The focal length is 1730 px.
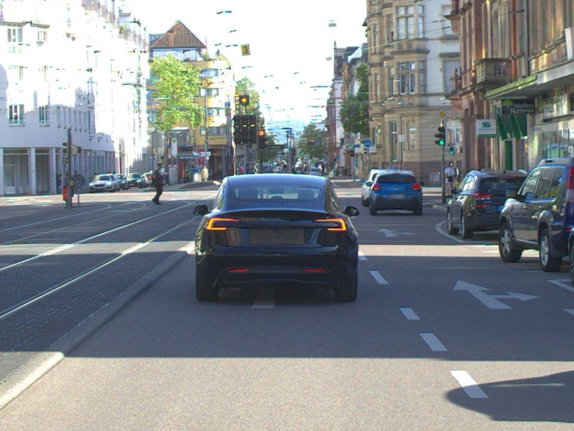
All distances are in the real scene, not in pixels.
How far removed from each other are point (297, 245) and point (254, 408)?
705 centimetres

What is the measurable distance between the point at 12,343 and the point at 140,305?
3.94 m

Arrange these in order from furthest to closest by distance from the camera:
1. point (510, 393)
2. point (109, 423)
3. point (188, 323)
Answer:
point (188, 323) → point (510, 393) → point (109, 423)

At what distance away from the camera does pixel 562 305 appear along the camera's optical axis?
772 inches

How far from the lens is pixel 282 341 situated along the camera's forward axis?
1551 centimetres

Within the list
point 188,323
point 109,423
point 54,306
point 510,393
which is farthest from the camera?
point 54,306

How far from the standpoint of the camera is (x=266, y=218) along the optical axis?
60.0 ft

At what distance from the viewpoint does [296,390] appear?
1246 centimetres

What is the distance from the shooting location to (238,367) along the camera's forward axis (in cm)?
1367

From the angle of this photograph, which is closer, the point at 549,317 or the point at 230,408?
the point at 230,408

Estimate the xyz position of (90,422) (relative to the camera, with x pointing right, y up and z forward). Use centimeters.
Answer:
(-125, -130, 1102)

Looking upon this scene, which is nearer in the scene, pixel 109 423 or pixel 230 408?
pixel 109 423

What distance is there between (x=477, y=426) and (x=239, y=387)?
2.21 metres

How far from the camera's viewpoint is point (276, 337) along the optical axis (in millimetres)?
15851

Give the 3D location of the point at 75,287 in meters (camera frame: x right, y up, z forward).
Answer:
(-2.61, -0.88, 21.43)

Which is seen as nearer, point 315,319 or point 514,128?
point 315,319

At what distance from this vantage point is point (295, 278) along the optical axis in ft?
60.6

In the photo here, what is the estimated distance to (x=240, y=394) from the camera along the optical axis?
39.9 feet

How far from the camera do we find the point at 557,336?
53.0ft

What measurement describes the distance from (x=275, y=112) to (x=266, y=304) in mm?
51957

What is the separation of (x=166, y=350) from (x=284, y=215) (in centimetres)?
382

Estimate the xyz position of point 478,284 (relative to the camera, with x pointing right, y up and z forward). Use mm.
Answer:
(2459, -886, 22122)

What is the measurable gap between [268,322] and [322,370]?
373 centimetres
